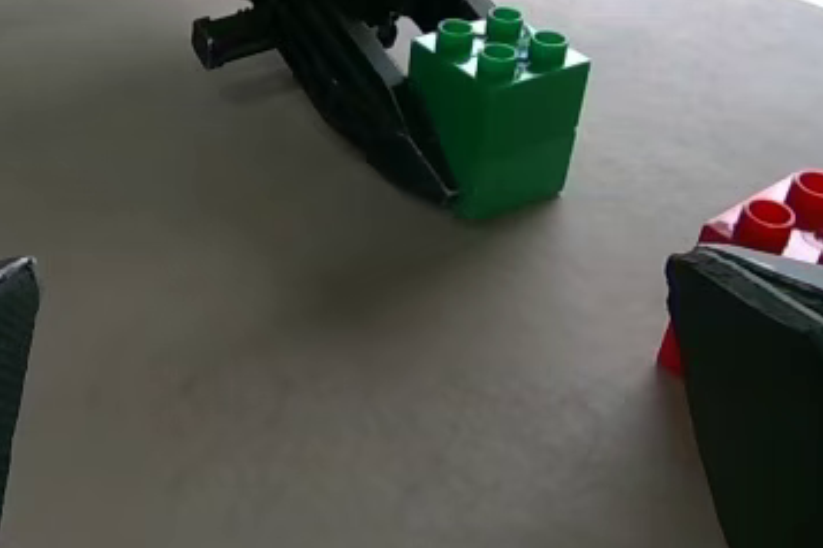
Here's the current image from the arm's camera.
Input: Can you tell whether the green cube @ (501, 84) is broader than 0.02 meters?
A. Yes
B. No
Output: A
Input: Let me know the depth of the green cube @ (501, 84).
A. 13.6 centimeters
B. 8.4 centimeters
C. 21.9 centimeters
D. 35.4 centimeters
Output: C
